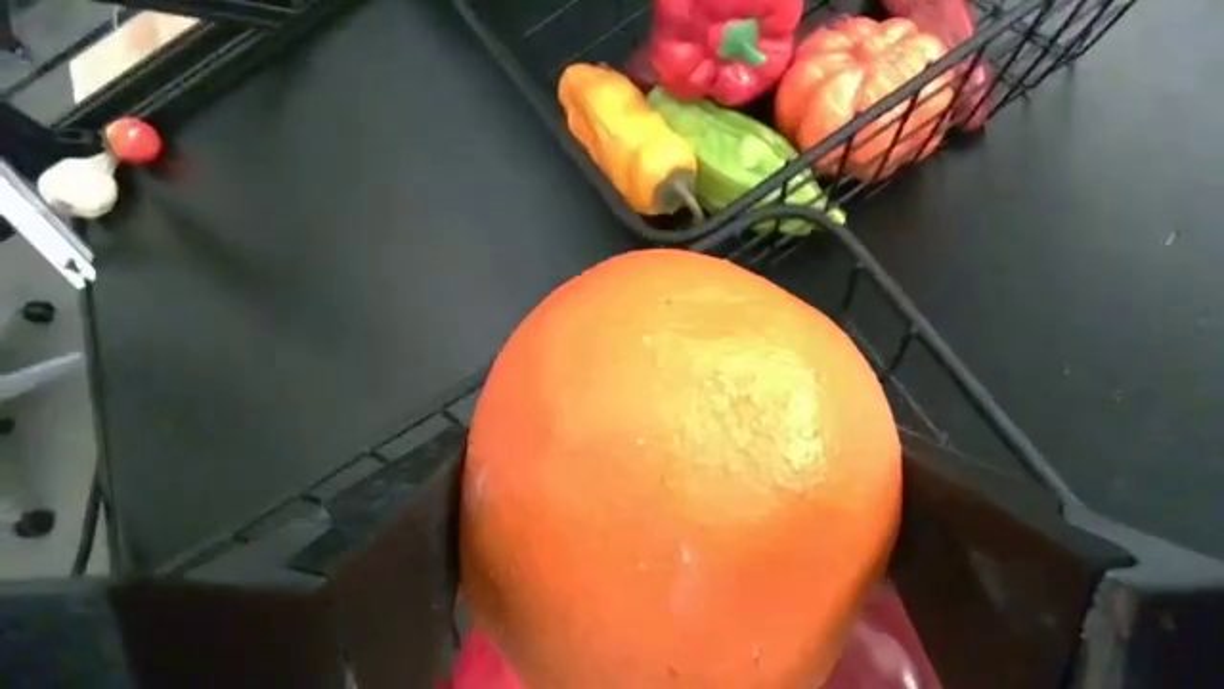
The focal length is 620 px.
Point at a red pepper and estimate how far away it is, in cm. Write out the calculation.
Pixel: (720, 39)
Endpoints: (649, 52), (792, 52)
Apparent span = 792 - 649 = 143 px
Physical span ~ 6.9 cm
Distance = focal length * physical span / apparent span = 620 * 6.9 / 143 = 29.9 cm
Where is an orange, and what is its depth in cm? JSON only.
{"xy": [681, 471], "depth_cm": 7.7}
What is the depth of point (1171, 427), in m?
0.257
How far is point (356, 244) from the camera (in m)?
0.424
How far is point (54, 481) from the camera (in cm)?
153.3
